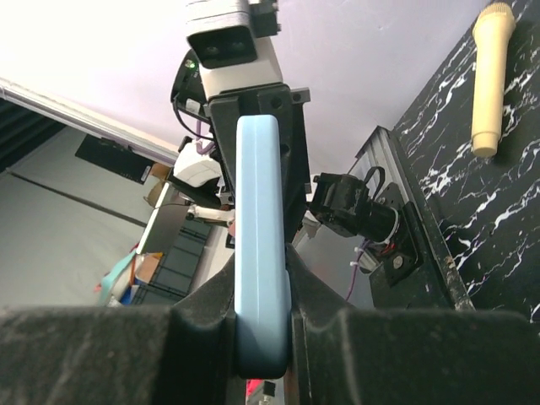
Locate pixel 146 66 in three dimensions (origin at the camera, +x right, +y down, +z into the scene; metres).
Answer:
(-0.277, -0.312, 0.733)

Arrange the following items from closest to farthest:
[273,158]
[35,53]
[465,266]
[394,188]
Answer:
[273,158] < [465,266] < [394,188] < [35,53]

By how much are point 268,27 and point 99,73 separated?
2.276 feet

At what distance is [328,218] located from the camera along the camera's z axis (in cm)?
49.4

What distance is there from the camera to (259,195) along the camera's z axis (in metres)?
0.084

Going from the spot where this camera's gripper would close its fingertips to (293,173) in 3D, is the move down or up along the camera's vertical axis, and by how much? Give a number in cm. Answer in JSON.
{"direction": "up", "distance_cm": 4.4}

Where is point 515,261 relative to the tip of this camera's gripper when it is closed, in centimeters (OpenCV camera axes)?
(24.4, 3.5, 17.3)

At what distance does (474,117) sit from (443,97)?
0.170 metres

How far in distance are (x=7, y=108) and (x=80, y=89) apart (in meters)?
2.734

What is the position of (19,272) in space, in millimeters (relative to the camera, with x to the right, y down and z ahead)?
(-1997, 534, 2604)

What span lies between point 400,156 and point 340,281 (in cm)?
26.8

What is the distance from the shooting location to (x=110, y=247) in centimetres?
297.0

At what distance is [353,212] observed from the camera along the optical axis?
48.5 cm

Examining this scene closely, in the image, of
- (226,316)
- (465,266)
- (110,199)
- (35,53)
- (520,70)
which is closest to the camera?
(226,316)

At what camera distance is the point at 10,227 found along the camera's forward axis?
2780mm

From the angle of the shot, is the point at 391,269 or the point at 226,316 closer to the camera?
the point at 226,316

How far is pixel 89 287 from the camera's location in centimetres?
270.8

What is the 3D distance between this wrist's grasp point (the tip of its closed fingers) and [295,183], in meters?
0.114

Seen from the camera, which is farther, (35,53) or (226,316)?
(35,53)

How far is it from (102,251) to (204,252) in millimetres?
944

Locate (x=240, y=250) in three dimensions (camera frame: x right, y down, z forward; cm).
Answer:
(-0.7, 1.1, 7.9)

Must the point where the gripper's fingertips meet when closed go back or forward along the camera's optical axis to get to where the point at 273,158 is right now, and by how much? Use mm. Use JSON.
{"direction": "back", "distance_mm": 58}

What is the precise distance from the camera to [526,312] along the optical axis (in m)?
0.294

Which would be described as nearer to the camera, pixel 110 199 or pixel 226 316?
pixel 226 316

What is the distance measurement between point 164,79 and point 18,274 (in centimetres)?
268.1

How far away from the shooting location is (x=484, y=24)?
0.453 metres

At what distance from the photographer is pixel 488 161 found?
16.08 inches
